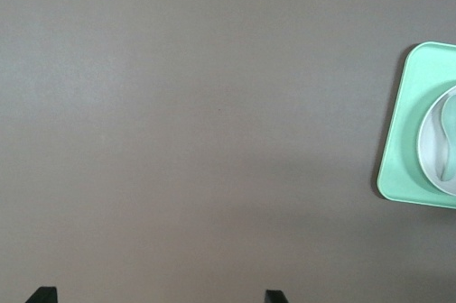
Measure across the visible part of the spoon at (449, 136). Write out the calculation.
True span: about 14.3 cm
Edges: (444, 181), (454, 95)
Span in the image = sqrt((454 - 444)^2 + (181 - 95)^2) = 87 px
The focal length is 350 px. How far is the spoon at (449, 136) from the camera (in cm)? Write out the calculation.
Depth = focal length * true span / span in the image = 350 * 14.3 / 87 = 57.5 cm
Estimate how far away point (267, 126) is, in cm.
59.4
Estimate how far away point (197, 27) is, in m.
0.567
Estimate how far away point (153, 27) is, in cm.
56.6
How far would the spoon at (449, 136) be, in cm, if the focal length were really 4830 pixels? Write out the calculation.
Depth = focal length * true span / span in the image = 4830 * 14.3 / 87 = 793.9 cm
